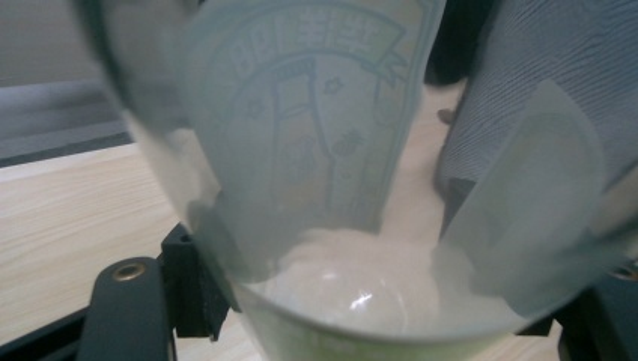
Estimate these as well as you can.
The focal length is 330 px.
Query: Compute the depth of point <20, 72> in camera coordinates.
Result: 1.118 meters.
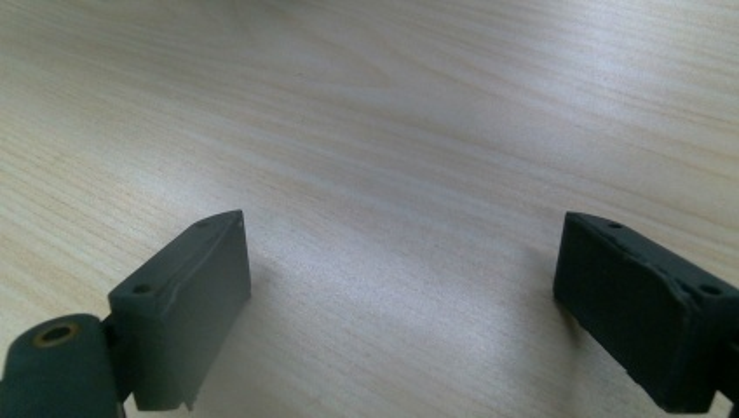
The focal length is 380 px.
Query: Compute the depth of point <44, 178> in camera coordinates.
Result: 0.148 meters.
